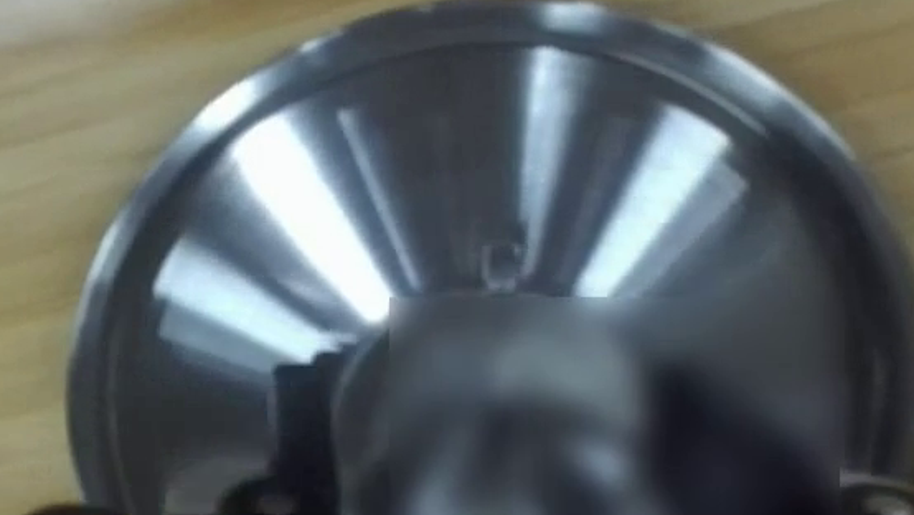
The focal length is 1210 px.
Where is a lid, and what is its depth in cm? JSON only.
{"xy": [464, 192], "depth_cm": 16.4}
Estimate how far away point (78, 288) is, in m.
0.187
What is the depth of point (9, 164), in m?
0.181
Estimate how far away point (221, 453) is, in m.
0.176
